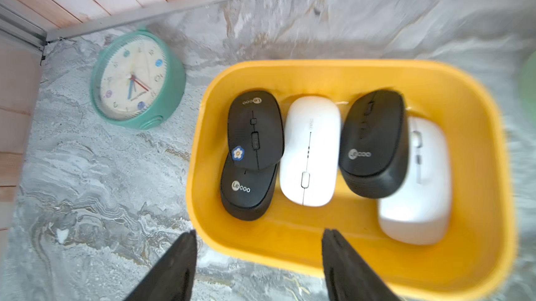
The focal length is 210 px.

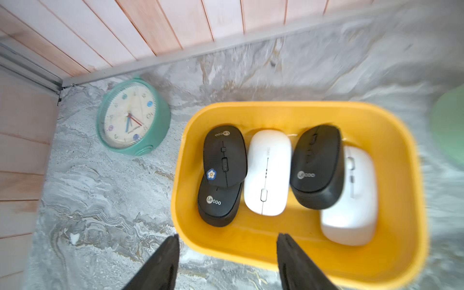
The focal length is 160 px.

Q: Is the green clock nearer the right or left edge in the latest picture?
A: left
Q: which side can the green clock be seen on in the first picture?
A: left
